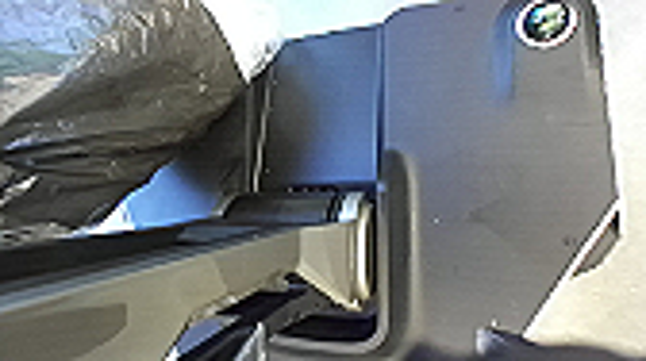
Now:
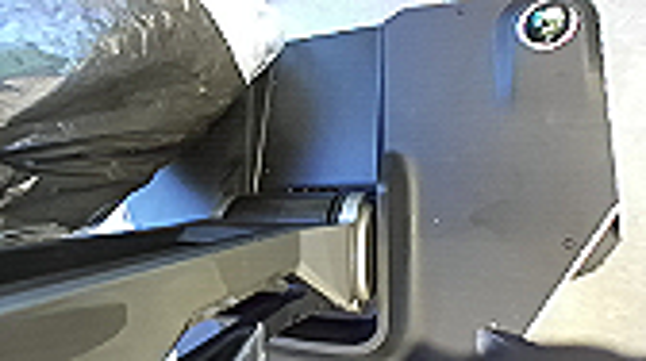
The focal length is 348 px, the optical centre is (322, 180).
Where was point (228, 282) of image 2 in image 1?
[228, 281]
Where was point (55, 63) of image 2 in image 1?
[55, 60]
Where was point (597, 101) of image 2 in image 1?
[597, 101]
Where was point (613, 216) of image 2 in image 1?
[613, 213]
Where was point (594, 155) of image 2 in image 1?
[594, 153]
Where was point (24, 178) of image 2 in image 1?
[23, 178]
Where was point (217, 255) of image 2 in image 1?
[214, 257]
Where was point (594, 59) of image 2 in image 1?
[593, 59]
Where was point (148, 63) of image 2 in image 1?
[147, 62]
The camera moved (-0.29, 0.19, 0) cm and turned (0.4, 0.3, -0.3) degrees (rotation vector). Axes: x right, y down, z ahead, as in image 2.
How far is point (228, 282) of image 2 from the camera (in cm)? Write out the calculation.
Same point in image 1: (228, 281)
Lens distortion: small
With the camera's turn undone = (228, 281) rotated by (-0.4, -0.3, 0.3) degrees = (225, 283)
Disparity in x = 225 − 228 = -3 px, too small to triangulate
Depth by eye ≈ 18.6 cm
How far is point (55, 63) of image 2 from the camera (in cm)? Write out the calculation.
Same point in image 1: (55, 60)
Lens distortion: small
With the camera's turn undone = (55, 60) rotated by (-0.4, -0.3, 0.3) degrees = (53, 61)
Disparity in x = 53 − 55 = -2 px, too small to triangulate
Depth by eye ≈ 28.4 cm
